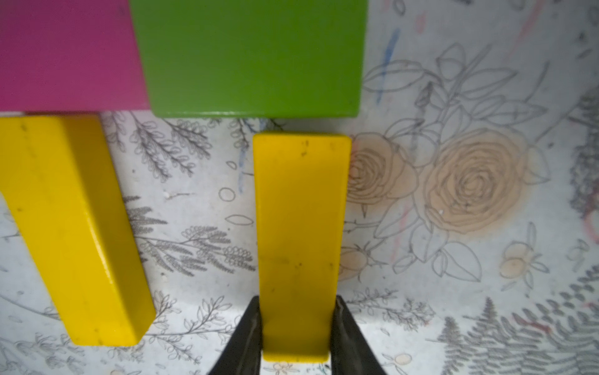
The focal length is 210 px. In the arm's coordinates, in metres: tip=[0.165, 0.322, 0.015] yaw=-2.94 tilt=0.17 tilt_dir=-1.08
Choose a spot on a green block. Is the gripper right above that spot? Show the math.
Green block: at (236, 57)
Where the gripper would land: (297, 307)
Error right in the image ≈ -0.017 m
Error up in the image ≈ 0.091 m
Image right, in the arm's axes = (cos(yaw), sin(yaw)) = (cos(-2.94), sin(-2.94)) = (-0.980, -0.200)
Image up, in the arm's axes = (-sin(yaw), cos(yaw)) = (0.200, -0.980)
Move = error right × image right + error up × image up = -0.017 × (-0.980, -0.200) + 0.091 × (0.200, -0.980) = (0.035, -0.086) m
Goal = tip + move = (0.165, 0.322) + (0.035, -0.086) = (0.200, 0.236) m
Length of the move = √(0.035² + (-0.086)²) = 0.093 m
Lined up (within 0.02 m)? 0.093 ≥ 0.02, so no
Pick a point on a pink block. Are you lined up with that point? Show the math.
Pink block: at (69, 57)
Where the gripper would land: (297, 307)
Error right in the image ≈ -0.062 m
Error up in the image ≈ 0.090 m
Image right, in the arm's axes = (cos(yaw), sin(yaw)) = (cos(-2.94), sin(-2.94)) = (-0.980, -0.200)
Image up, in the arm's axes = (-sin(yaw), cos(yaw)) = (0.200, -0.980)
Move = error right × image right + error up × image up = -0.062 × (-0.980, -0.200) + 0.090 × (0.200, -0.980) = (0.079, -0.076) m
Goal = tip + move = (0.165, 0.322) + (0.079, -0.076) = (0.244, 0.246) m
Length of the move = √(0.079² + (-0.076)²) = 0.110 m
Lined up (within 0.02 m)? 0.110 ≥ 0.02, so no
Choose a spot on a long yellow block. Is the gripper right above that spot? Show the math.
Long yellow block: at (59, 185)
Where the gripper would land: (297, 307)
Error right in the image ≈ -0.081 m
Error up in the image ≈ 0.055 m
Image right, in the arm's axes = (cos(yaw), sin(yaw)) = (cos(-2.94), sin(-2.94)) = (-0.980, -0.200)
Image up, in the arm's axes = (-sin(yaw), cos(yaw)) = (0.200, -0.980)
Move = error right × image right + error up × image up = -0.081 × (-0.980, -0.200) + 0.055 × (0.200, -0.980) = (0.090, -0.038) m
Goal = tip + move = (0.165, 0.322) + (0.090, -0.038) = (0.255, 0.284) m
Length of the move = √(0.090² + (-0.038)²) = 0.098 m
Lined up (within 0.02 m)? 0.098 ≥ 0.02, so no
